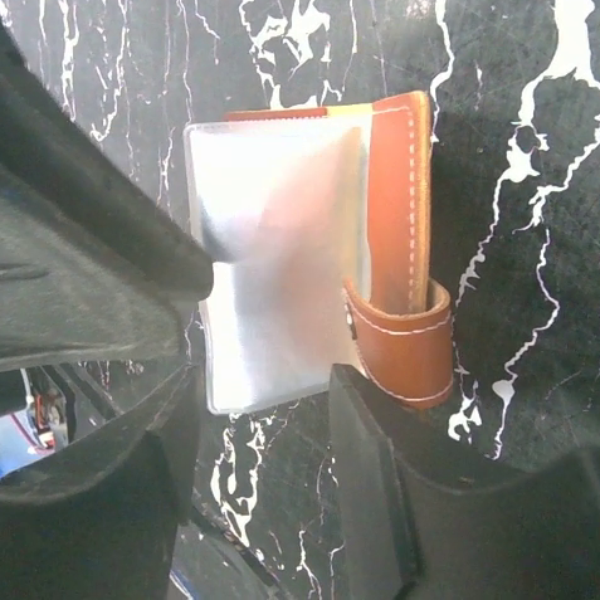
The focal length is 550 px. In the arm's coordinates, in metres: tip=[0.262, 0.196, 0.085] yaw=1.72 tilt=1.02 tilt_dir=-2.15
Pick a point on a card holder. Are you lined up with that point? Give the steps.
Card holder: pixel (310, 188)
Spot straight below the gripper: (311, 347)
Gap right in the image: about 0.000 m
Gap up in the image: about 0.048 m
Image right, in the arm's axes = (cos(yaw), sin(yaw)) = (cos(1.72), sin(1.72)) = (-0.149, 0.989)
Image up, in the arm's axes = (-sin(yaw), cos(yaw)) = (-0.989, -0.149)
Move = gap right * image right + gap up * image up = 0.000 * (-0.149, 0.989) + 0.048 * (-0.989, -0.149) = (-0.047, -0.007) m
Target = tip + move = (0.262, 0.196) + (-0.047, -0.007) = (0.215, 0.189) m
Length of the move = sqrt((-0.047)^2 + (-0.007)^2) = 0.048 m
Lined up (within 0.02 m)? 0.048 >= 0.02, so no
